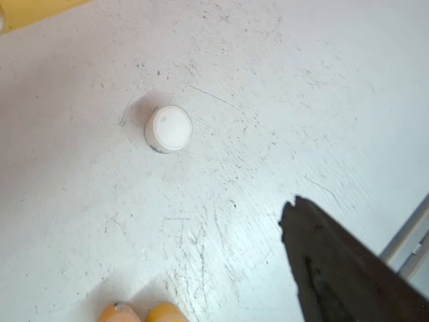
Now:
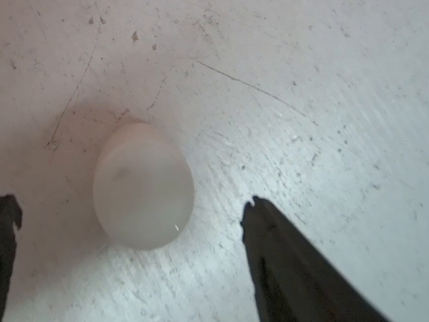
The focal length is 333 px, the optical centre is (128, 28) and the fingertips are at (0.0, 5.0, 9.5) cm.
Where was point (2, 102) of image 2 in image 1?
[97, 102]
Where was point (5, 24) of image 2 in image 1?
[97, 66]
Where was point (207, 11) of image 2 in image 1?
[190, 61]
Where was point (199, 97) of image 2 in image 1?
[189, 101]
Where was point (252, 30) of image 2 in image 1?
[211, 71]
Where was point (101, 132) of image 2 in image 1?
[144, 117]
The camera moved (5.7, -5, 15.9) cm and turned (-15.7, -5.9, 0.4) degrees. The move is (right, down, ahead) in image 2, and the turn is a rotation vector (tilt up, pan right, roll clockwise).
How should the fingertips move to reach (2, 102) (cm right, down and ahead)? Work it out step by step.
In image 1: (97, 102)
Lens distortion: small
With the camera's turn undone = (97, 102) rotated by (15.7, 5.9, -0.4) degrees = (132, 9)
Parallax in x = 132 - 2 = 130 px
Pixels from centre = 132 - 128 = 4 px
Depth = (focal length * move right - pixels from centre * move ahead) / parallax = (333 * 5.7 - 4 * 15.9) / 130 = (1898.1 - 63.6) / 130 = 1834.5 / 130 = 14.1 cm
Right of the camera ≈ -5.4 cm
Down from the camera ≈ 2.9 cm
Offset = (right, down, depth) - fingertips = (-5.4, 2.9, 14.1) - (0.0, 5.0, 9.5) = (-5.4, -2.1, 4.6) cm
If I closed now, would that point be between the fingertips? no
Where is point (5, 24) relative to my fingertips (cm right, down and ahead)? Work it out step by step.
In image 1: (97, 66)
Lens distortion: small
With the camera's turn undone = (97, 66) rotated by (15.7, 5.9, -0.4) degrees = (131, -26)
Parallax in x = 131 - 5 = 126 px
Pixels from centre = 131 - 128 = 3 px
Depth = (focal length * move right - pixels from centre * move ahead) / parallax = (333 * 5.7 - 3 * 15.9) / 126 = (1898.1 - 47.7) / 126 = 1850.4 / 126 = 14.7 cm
Right of the camera = (x - centre x) * depth / focal length = (5 - 128) * 14.7 / 333 = -5.4 cm
Down from the camera = (y - centre y) * depth / focal length = (24 - 28) * 14.7 / 333 = -0.2 cm
Offset = (right, down, depth) - fingertips = (-5.4, -0.2, 14.7) - (0.0, 5.0, 9.5) = (-5.4, -5.2, 5.2) cm
If I closed now, would that point be between the fingertips? no
